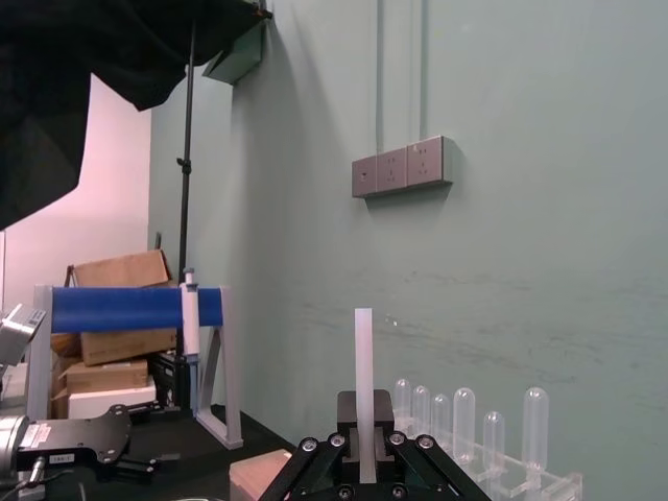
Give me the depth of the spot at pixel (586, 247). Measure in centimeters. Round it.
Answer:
60 cm
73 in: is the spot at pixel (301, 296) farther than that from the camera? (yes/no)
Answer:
no
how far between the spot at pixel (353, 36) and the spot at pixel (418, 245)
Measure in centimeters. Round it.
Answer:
59 cm
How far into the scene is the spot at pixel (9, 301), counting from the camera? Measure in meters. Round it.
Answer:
2.23 m
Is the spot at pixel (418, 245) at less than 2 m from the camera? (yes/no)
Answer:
yes
